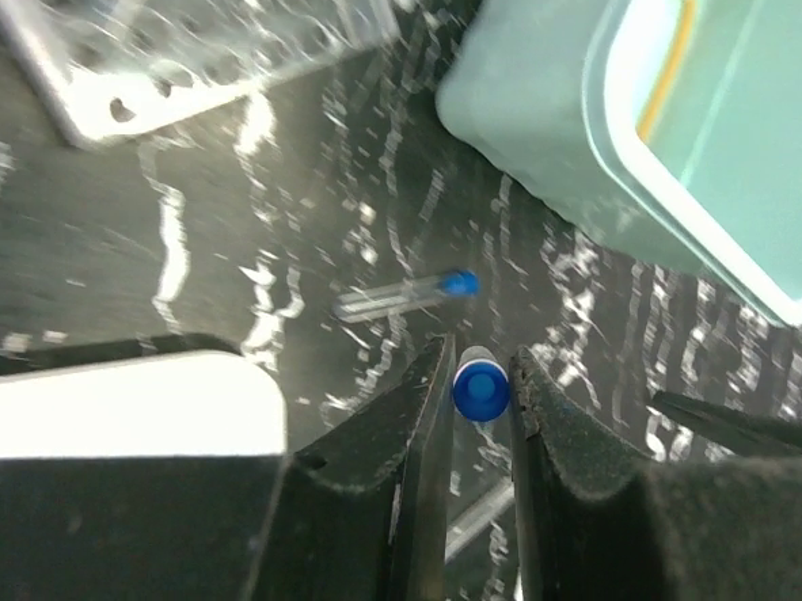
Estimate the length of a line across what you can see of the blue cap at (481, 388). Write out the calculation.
Physical span ≈ 1.3 cm
Endpoints: (481, 361), (481, 421)
Span in the image = 421 − 361 = 60 px
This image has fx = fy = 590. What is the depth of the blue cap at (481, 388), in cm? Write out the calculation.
Depth = focal length × physical span / span in the image = 590 × 1.3 / 60 = 12.8 cm
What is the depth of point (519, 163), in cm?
30.5
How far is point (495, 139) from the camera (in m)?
0.28
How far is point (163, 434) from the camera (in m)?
0.25
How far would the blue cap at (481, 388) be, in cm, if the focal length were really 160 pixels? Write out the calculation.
Depth = focal length × physical span / span in the image = 160 × 1.3 / 60 = 3.5 cm
